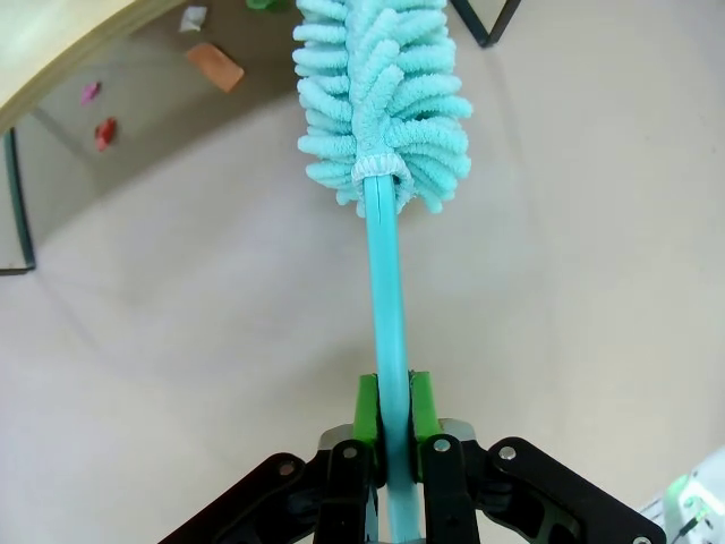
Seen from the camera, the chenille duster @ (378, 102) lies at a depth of 11.3 cm.
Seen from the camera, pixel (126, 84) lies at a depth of 25.7 cm.
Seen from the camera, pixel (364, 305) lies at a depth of 25.9 cm.
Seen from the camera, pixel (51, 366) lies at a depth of 26.2 cm.
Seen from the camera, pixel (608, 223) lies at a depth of 25.6 cm.
